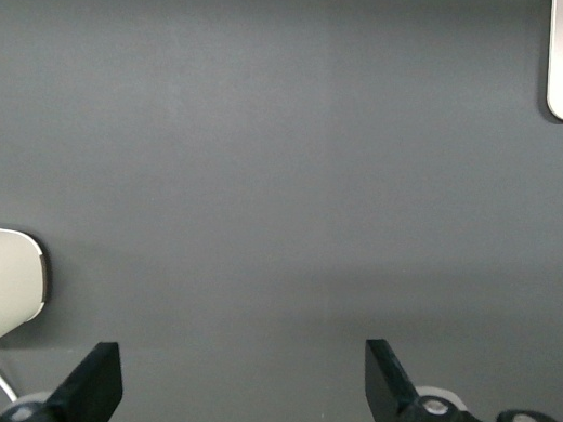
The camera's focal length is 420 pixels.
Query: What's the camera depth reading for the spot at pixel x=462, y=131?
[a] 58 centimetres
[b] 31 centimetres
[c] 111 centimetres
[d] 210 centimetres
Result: a
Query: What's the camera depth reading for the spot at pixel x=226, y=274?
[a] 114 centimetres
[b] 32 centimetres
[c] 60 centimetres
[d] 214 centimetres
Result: c
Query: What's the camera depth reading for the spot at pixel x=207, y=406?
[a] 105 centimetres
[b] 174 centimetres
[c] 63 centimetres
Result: c
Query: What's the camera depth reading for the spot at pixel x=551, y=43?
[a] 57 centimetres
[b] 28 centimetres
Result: a
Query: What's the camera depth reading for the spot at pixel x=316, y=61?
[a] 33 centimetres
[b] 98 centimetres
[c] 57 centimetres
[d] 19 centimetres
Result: c
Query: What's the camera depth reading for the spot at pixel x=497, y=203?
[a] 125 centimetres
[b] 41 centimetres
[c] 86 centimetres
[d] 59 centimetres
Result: d
